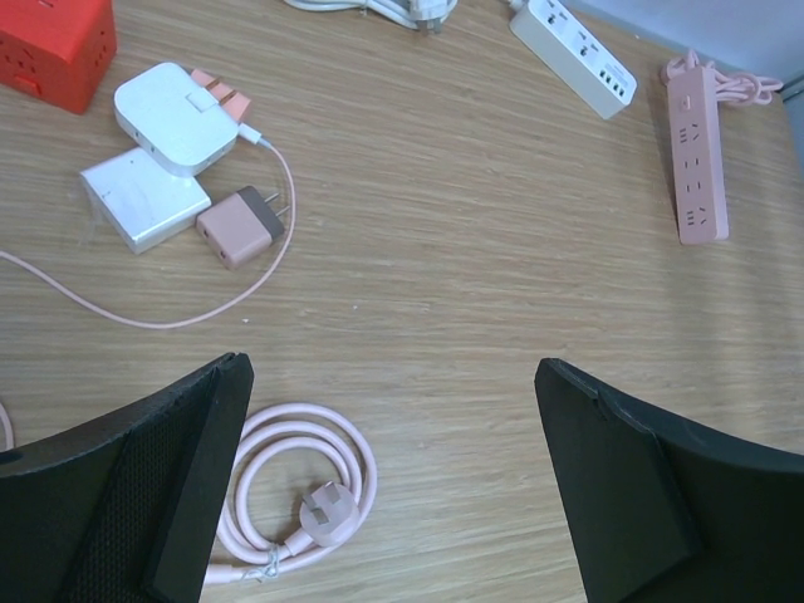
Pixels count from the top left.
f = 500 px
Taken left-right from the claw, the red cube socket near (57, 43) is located 190 mm left.
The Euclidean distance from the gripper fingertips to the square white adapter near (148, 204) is 234 mm.
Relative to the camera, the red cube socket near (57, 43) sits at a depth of 274 mm.
